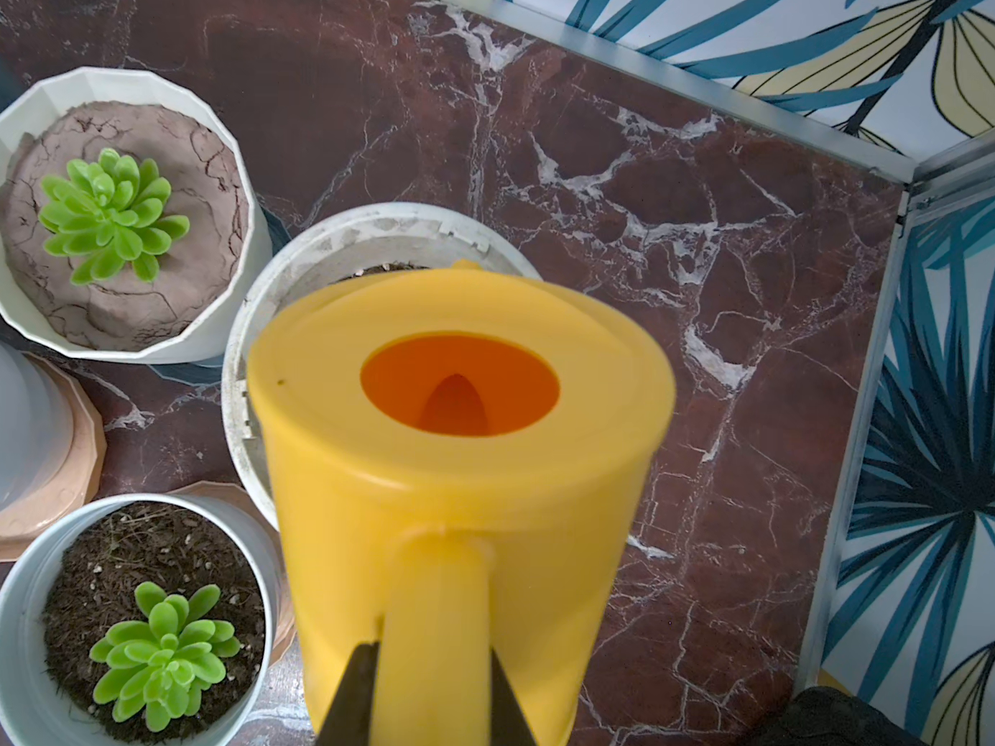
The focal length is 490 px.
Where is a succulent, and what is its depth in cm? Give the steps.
Location: (105, 221)
Opposite edges: (111, 148), (116, 273)
Size in pixels = sqrt((116 - 111)**2 + (273 - 148)**2) = 125 px
Actual size ~ 5.9 cm
Depth = focal length * actual size / size in pixels = 490 * 5.9 / 125 = 23.1 cm
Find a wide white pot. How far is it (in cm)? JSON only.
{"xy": [81, 86], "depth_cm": 24.5}
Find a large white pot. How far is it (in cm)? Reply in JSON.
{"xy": [57, 733], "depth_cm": 23.9}
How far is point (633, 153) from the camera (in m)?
0.398
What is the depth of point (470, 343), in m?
0.115
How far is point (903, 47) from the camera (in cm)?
35.7
